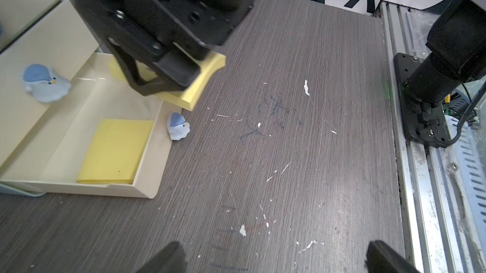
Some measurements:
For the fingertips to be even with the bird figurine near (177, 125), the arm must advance 160 mm.
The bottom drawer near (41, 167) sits 292 mm from the gripper's fingertips.
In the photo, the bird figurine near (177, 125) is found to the left of the gripper.
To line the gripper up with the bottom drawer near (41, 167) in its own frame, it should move 262 mm to the left and 36 mm down.
